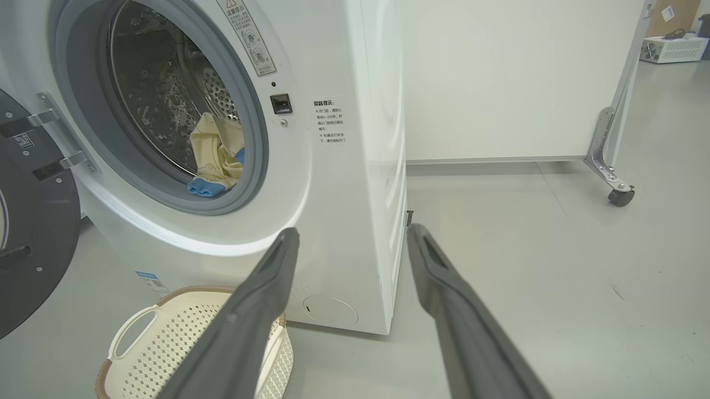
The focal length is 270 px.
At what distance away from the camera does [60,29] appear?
319 millimetres

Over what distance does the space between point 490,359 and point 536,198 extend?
3.109 ft

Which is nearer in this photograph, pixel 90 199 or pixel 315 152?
pixel 315 152

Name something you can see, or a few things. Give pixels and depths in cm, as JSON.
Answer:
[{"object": "castor", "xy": [621, 195], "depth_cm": 73.9}, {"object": "white panel", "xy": [498, 83], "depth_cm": 76.8}]

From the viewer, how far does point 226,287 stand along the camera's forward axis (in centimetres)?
52.6

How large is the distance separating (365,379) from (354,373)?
22 mm

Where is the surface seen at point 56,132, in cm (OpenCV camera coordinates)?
(-48.0, -10.2, 40.8)

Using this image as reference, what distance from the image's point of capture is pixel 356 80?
26.9 centimetres

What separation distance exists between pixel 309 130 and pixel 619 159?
46.31 inches

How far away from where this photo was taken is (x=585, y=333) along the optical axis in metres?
0.50

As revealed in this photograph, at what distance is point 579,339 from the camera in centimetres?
49.4

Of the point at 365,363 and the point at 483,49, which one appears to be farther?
the point at 483,49

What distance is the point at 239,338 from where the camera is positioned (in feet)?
0.20

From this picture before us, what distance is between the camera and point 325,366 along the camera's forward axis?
1.674 feet

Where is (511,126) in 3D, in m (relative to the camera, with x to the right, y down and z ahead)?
(0.478, -0.215, 0.834)

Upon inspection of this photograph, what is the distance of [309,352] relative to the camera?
0.54m

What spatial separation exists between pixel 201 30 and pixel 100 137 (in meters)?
0.28

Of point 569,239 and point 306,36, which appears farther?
point 569,239
